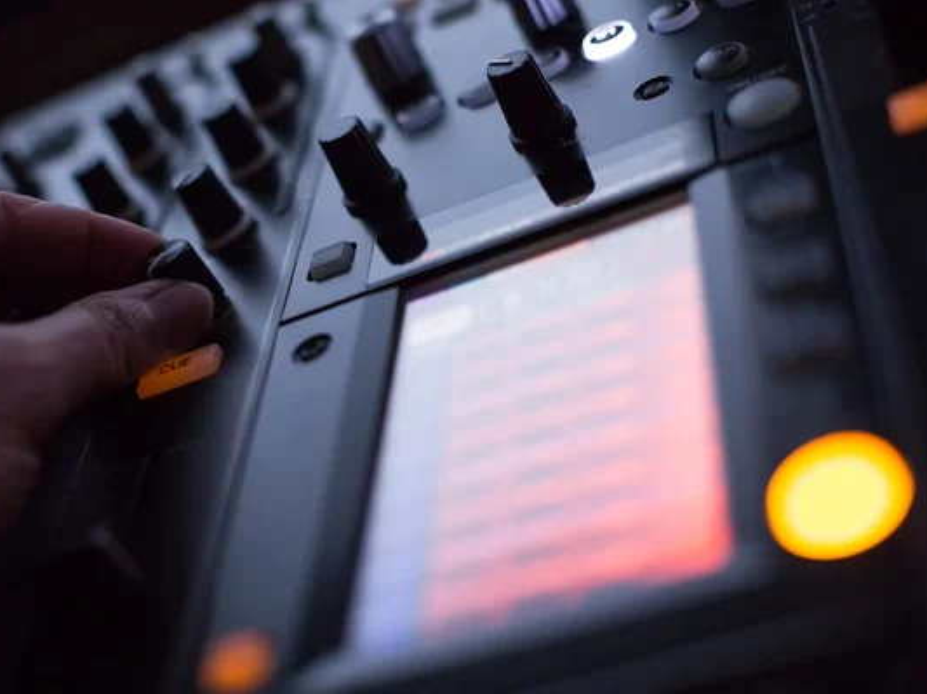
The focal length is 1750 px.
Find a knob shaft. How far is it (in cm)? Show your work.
Position in the image: (362, 169)
Opposite edges: (334, 124), (388, 211)
Apparent span = sqrt((388 - 334)**2 + (211 - 124)**2) = 102 px
Actual span ~ 2.2 cm
Distance from the camera = focal length * actual span / apparent span = 1750 * 2.2 / 102 = 37.7 cm
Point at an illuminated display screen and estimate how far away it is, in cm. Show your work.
Position in the image: (548, 442)
Opposite edges: (399, 647), (694, 220)
Apparent span = sqrt((694 - 399)**2 + (647 - 220)**2) = 519 px
Actual span ~ 8.9 cm
Distance from the camera = focal length * actual span / apparent span = 1750 * 8.9 / 519 = 30.0 cm
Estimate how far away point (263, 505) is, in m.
0.323
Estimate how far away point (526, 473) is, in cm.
29.9
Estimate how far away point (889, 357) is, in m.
0.275
